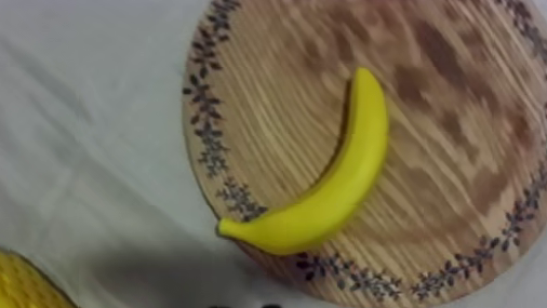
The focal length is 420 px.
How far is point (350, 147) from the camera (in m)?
0.297
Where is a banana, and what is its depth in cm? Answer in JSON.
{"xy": [298, 225], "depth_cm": 30.3}
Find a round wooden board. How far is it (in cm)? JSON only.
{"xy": [459, 53], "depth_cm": 28.9}
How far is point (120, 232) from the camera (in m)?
0.352
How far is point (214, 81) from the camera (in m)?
0.329
